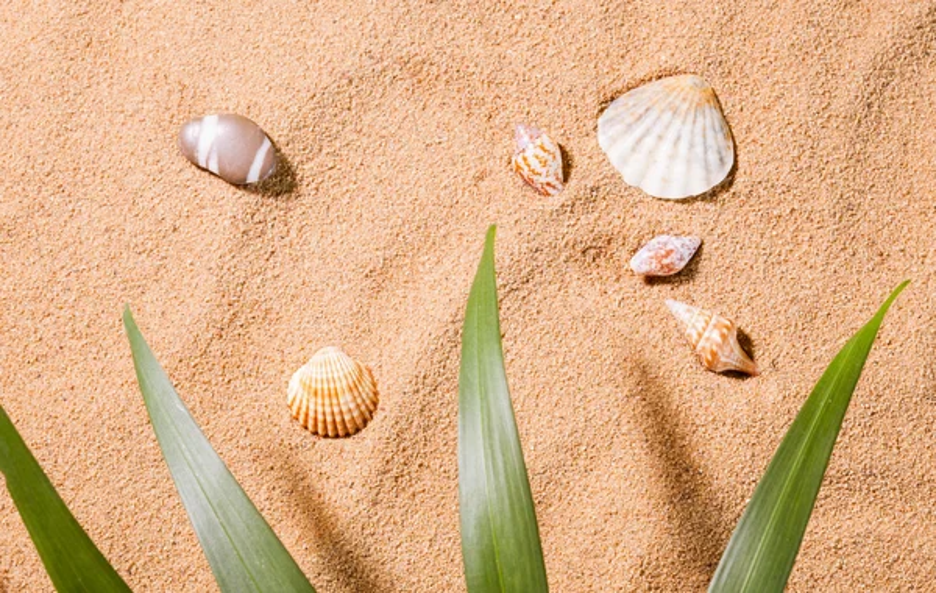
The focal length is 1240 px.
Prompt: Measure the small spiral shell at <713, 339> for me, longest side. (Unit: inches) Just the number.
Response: 1.6

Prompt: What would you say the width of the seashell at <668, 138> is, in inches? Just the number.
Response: 1.9

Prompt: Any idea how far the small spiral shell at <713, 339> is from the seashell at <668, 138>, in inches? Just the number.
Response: 2.9

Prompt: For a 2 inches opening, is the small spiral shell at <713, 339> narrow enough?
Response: yes

